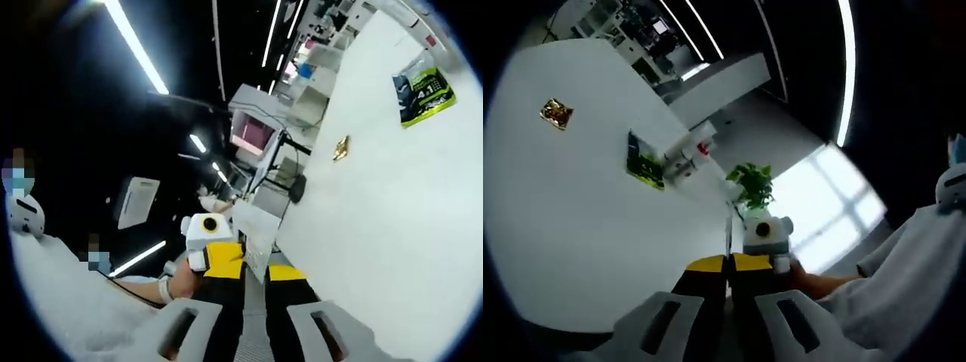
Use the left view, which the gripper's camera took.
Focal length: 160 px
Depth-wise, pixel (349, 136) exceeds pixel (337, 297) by 6.4 inches.
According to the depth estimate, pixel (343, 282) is 6.0 inches from the camera.
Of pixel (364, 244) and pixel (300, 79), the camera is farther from pixel (300, 79).
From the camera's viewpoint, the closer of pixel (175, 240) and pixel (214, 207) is pixel (214, 207).
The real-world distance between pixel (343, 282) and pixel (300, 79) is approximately 128.5 inches.
